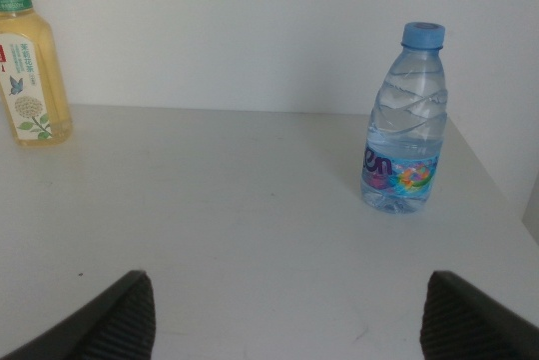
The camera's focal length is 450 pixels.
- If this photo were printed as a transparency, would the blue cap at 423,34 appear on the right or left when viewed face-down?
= left
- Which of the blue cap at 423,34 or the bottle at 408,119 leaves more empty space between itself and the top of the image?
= the bottle
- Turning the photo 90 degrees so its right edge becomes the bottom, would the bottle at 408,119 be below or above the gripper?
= below
